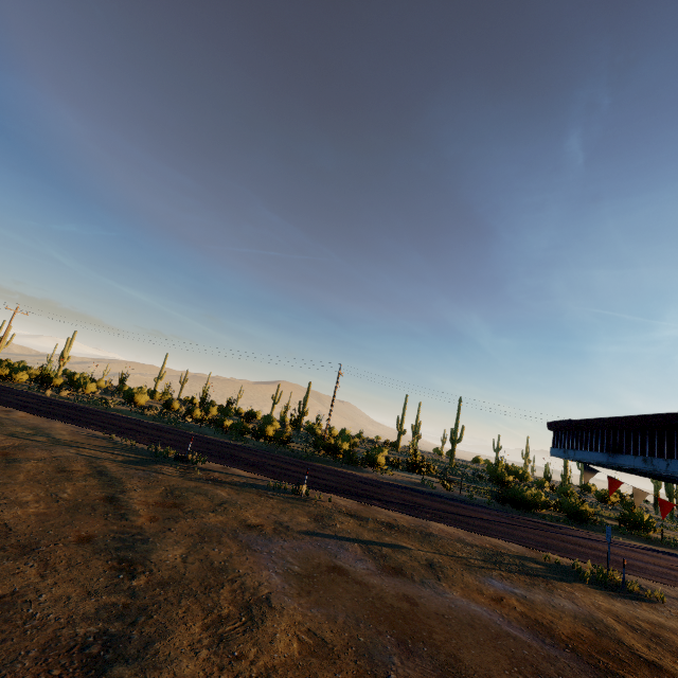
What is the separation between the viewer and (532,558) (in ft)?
43.1

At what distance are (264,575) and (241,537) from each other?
2.12 m

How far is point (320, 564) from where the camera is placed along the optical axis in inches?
350

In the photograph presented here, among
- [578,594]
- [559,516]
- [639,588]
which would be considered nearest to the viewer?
[578,594]

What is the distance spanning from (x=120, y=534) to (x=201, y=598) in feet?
10.8

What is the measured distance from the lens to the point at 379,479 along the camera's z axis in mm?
24938

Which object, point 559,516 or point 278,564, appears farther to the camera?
point 559,516

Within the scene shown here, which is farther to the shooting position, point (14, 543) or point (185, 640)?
point (14, 543)

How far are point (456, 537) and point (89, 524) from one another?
1260 cm

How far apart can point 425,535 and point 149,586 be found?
1004 cm

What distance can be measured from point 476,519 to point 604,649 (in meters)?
10.3

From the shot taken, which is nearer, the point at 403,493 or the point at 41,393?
the point at 403,493

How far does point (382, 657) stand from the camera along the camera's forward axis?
5824mm

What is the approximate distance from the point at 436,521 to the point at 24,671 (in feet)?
47.6

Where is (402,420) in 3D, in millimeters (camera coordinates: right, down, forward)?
(10872, 13978, 58469)

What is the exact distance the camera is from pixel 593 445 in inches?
252

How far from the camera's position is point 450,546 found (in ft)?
41.1

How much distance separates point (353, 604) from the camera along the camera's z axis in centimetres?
732

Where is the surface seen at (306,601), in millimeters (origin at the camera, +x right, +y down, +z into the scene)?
(-672, 5453, 7051)

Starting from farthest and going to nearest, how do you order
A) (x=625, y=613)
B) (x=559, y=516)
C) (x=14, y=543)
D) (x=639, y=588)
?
(x=559, y=516) → (x=639, y=588) → (x=625, y=613) → (x=14, y=543)

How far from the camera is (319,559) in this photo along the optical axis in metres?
9.12

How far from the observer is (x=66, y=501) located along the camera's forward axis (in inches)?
371

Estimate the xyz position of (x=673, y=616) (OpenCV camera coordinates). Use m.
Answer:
(10.31, 8.54, 10.45)
